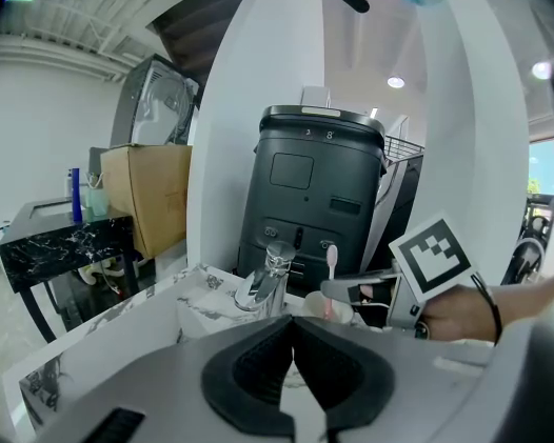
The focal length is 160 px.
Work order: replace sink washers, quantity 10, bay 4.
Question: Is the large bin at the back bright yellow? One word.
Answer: Black

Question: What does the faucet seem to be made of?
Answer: Shiny chrome metal

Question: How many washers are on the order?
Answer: The order lists 10 washers.

Question: Distance of point (255,202) from camera < 30 centimeters? Reply YES or NO.
Answer: NO

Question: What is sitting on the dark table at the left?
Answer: A cardboard box

